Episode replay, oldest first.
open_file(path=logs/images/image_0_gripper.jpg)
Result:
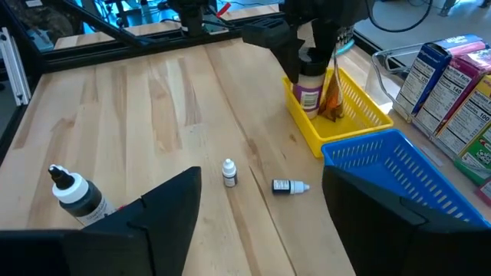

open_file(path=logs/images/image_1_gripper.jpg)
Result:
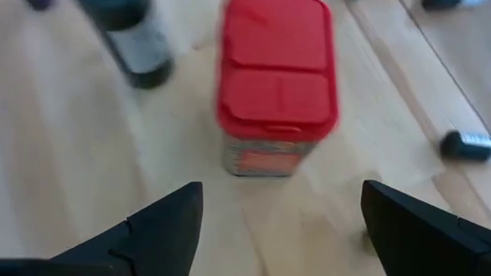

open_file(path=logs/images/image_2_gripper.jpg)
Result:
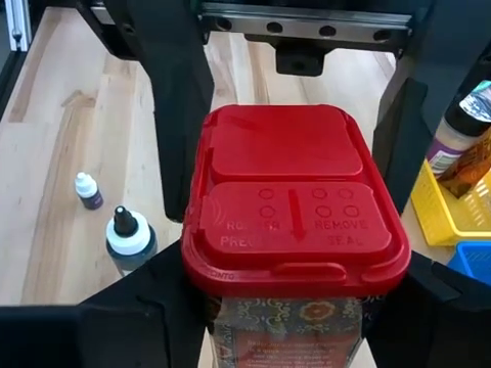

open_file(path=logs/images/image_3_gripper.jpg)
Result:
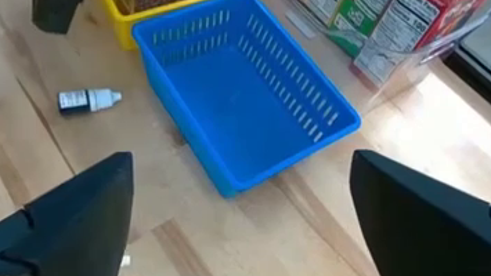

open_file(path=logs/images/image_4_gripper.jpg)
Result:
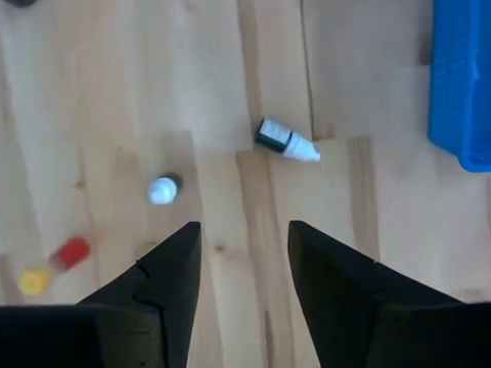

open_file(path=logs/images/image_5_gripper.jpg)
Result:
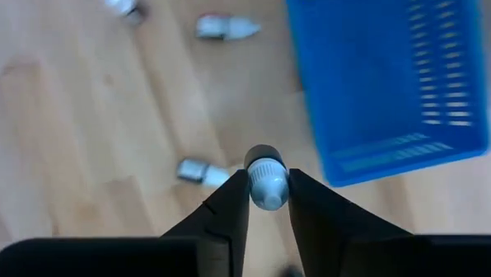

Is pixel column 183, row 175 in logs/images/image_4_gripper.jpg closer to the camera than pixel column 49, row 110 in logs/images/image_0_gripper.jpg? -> yep
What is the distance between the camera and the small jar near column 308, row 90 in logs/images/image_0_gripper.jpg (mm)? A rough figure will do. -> 374
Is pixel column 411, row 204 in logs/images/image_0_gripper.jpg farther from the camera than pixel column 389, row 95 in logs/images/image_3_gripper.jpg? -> nope
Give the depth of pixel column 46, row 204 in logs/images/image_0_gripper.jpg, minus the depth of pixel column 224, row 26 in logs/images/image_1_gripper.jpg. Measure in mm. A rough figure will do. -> 208
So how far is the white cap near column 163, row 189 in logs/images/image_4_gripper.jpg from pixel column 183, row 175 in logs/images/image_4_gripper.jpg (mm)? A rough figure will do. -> 39
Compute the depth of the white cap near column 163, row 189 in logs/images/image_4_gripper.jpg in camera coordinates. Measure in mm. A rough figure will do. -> 212
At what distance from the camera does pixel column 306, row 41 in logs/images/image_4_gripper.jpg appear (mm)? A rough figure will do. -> 236
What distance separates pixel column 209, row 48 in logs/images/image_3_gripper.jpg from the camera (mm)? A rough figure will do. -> 399
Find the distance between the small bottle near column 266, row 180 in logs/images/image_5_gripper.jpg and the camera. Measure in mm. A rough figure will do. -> 98
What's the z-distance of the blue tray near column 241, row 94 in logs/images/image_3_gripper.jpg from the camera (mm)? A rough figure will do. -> 387
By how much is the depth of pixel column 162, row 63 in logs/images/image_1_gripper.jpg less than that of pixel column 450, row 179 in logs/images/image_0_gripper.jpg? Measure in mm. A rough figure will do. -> 154
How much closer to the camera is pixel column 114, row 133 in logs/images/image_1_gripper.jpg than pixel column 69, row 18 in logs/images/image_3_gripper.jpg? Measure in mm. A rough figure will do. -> 58
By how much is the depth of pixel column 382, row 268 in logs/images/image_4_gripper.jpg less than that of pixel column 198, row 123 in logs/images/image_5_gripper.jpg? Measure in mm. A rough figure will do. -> 164
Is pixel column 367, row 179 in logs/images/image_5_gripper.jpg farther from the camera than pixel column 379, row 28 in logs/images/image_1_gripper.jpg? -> nope
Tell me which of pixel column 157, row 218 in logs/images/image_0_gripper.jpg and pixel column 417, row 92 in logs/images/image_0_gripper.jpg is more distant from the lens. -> pixel column 417, row 92 in logs/images/image_0_gripper.jpg
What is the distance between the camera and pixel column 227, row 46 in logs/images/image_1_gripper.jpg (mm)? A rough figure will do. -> 119
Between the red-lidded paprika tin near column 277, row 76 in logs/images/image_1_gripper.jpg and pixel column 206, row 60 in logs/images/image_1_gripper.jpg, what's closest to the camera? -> red-lidded paprika tin near column 277, row 76 in logs/images/image_1_gripper.jpg
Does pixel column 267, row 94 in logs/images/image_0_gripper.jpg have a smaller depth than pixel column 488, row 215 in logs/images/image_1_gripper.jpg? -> nope
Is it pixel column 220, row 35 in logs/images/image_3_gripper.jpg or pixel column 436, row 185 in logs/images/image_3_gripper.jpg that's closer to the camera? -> pixel column 436, row 185 in logs/images/image_3_gripper.jpg
